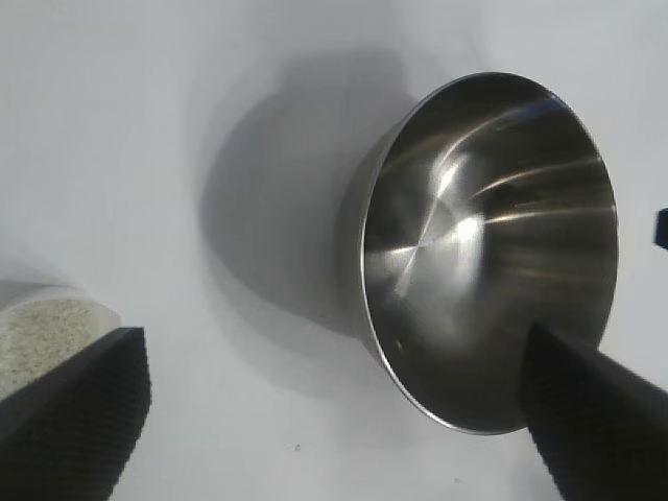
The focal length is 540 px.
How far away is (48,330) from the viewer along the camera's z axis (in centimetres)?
27.2

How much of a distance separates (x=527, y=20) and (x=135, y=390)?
440 millimetres

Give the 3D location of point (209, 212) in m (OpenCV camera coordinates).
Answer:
(-0.082, -0.015, 0.339)

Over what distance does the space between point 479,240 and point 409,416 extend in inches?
5.73

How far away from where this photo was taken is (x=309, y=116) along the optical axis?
1.217 feet

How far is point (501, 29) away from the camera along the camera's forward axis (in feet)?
1.43

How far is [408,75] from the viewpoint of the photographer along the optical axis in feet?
1.34

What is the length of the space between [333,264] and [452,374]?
0.11 meters

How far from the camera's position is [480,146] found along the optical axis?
14.06 inches

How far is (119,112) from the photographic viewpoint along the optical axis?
0.31 metres

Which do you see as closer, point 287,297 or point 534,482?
point 287,297

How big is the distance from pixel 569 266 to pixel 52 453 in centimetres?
33.6

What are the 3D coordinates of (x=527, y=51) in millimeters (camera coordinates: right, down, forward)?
(154, -152, 447)

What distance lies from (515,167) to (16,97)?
0.30 meters

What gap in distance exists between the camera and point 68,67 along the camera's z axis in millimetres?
300

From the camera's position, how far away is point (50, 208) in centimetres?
29.5

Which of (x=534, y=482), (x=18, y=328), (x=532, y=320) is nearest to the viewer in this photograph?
(x=18, y=328)

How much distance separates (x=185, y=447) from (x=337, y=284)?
5.63 inches

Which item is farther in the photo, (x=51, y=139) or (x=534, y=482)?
(x=534, y=482)

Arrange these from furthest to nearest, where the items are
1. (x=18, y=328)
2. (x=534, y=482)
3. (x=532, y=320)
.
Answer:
(x=534, y=482) > (x=532, y=320) > (x=18, y=328)

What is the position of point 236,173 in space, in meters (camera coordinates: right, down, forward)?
(-0.067, -0.040, 0.347)

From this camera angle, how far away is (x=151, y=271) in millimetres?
321
